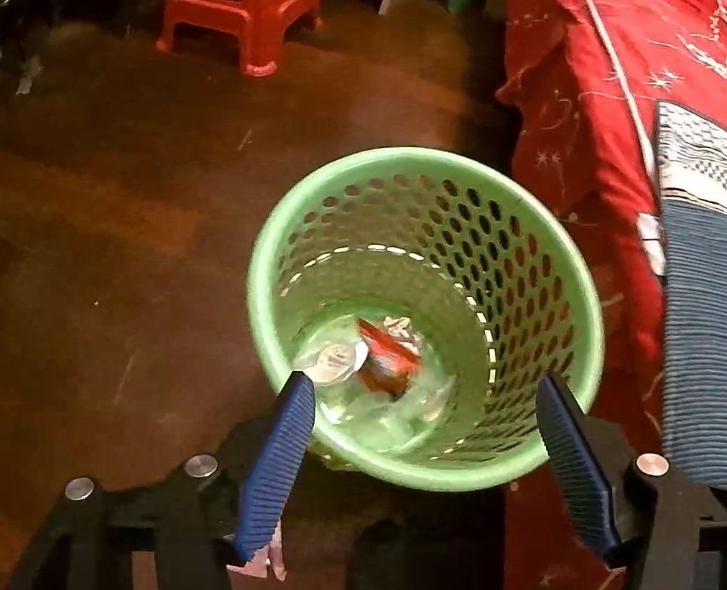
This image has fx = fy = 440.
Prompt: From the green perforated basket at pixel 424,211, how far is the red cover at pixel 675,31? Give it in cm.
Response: 64.1 centimetres

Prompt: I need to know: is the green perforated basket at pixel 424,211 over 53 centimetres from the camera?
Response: No

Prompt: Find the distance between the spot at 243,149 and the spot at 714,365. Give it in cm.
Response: 86.9 centimetres

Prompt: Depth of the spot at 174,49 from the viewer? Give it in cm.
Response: 96.2 centimetres

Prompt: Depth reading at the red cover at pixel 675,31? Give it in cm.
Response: 54.0 centimetres

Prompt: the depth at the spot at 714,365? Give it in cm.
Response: 21.8 centimetres

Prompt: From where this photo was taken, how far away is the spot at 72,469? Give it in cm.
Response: 52.3 centimetres

